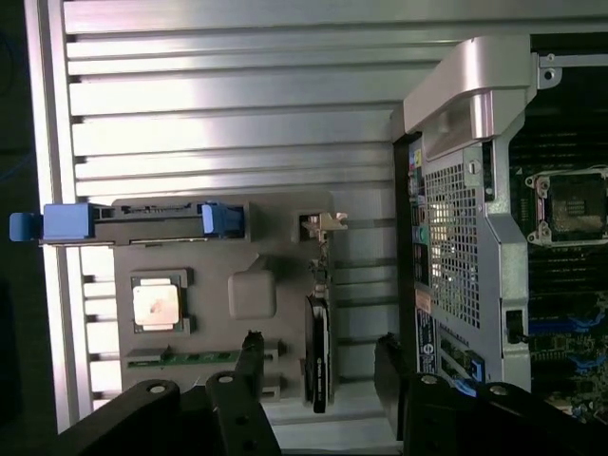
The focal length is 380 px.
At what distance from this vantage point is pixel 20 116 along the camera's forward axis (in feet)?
3.81

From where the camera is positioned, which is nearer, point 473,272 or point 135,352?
point 473,272

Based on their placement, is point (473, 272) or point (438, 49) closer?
point (473, 272)

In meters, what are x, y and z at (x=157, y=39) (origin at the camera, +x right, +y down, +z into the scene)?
(-0.146, -0.193, 0.371)

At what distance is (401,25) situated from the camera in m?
0.38

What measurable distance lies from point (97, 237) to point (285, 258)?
0.19 m

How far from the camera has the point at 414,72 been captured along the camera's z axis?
1.237 ft

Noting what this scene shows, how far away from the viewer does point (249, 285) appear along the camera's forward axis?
0.769 feet

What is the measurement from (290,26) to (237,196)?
0.18 metres

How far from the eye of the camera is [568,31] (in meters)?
0.38

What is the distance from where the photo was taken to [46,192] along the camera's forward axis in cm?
37.0

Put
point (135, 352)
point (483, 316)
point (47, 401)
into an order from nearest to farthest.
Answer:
1. point (483, 316)
2. point (135, 352)
3. point (47, 401)

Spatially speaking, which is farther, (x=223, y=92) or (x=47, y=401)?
(x=47, y=401)

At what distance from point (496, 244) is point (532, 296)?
7.87 inches

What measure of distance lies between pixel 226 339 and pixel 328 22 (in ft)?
1.10

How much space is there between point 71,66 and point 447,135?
1.193 feet

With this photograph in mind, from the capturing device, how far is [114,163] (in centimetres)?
37.3

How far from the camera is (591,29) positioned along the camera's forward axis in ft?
1.24

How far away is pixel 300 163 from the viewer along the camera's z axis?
379 mm

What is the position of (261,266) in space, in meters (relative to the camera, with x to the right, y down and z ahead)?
(-0.032, 0.026, 0.287)

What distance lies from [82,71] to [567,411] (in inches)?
22.93

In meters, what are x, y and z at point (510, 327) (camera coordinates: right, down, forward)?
(0.121, 0.055, 0.216)

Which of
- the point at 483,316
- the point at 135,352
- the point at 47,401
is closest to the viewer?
the point at 483,316
